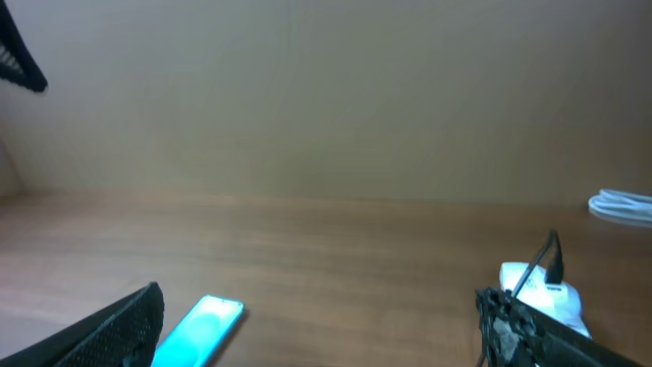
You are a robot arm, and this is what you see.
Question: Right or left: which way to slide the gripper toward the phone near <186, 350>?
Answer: left

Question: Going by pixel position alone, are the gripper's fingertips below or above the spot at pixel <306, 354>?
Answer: above

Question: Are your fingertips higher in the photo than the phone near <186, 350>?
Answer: yes

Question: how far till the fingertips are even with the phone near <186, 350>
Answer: 0.188 m

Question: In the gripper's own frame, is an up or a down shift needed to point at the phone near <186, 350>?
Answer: down

